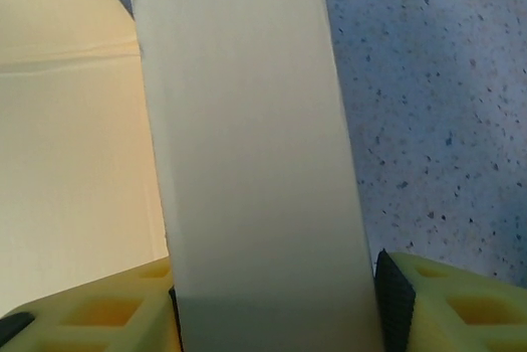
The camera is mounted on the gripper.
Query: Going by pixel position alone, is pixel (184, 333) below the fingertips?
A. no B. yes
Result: B. yes
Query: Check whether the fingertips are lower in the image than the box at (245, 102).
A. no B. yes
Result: B. yes
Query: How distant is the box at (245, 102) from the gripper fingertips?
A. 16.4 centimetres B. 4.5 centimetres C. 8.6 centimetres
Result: B. 4.5 centimetres
